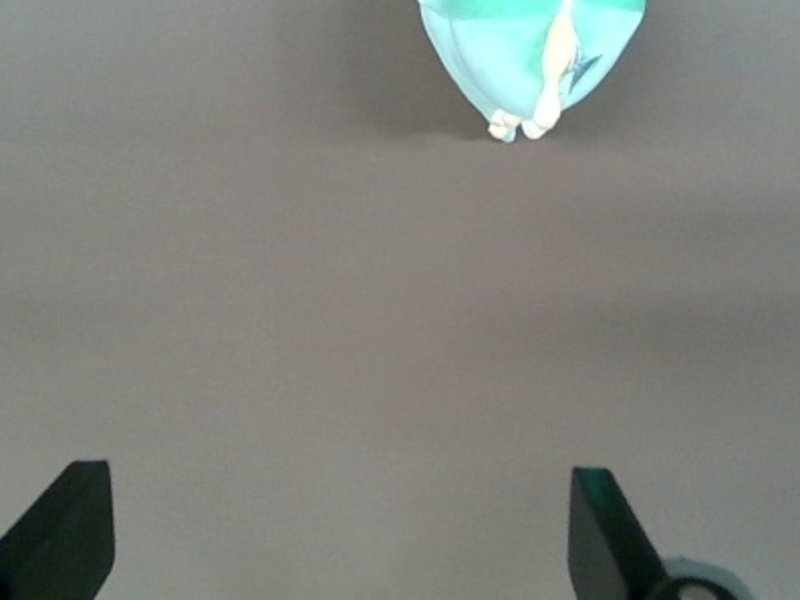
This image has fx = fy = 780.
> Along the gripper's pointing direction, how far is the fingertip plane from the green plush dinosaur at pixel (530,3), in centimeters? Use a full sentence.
Measured along the approach axis, the fingertips are short of the green plush dinosaur at pixel (530,3) by 23.0 cm.
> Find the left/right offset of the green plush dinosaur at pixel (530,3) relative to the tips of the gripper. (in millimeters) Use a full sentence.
The TCP must translate sideways to align with the green plush dinosaur at pixel (530,3), by 76 mm to the right.
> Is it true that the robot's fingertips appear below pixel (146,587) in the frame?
No.
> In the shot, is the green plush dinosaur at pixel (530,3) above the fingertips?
Yes.
